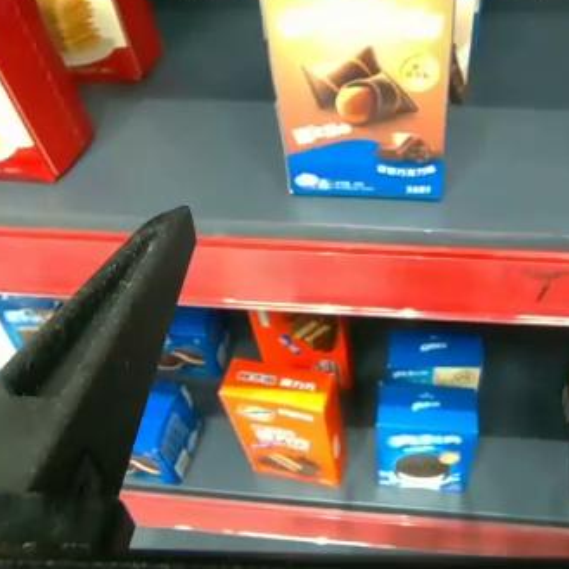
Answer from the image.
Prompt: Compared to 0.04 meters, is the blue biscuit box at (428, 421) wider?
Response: yes

